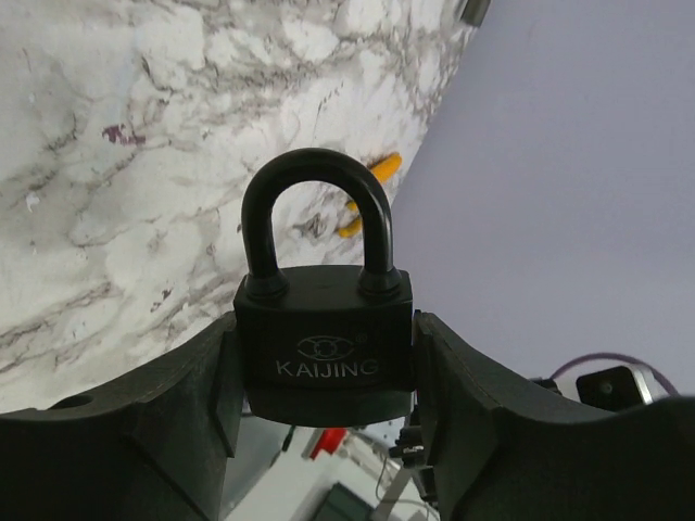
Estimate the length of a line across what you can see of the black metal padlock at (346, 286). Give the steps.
Actual size ≈ 5.2 cm
Edges: (239, 288), (409, 286)
Size in the image = sqrt((409 - 239)^2 + (288 - 286)^2) = 170 px
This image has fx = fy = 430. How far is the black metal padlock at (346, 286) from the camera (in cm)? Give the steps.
Depth = focal length * actual size / size in the image = 430 * 5.2 / 170 = 13.2 cm
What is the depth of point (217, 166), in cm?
28.3
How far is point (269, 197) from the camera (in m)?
0.113
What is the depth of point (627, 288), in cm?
67.9
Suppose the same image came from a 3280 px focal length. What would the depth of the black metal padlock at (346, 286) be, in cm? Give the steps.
Depth = focal length * actual size / size in the image = 3280 * 5.2 / 170 = 100.3 cm
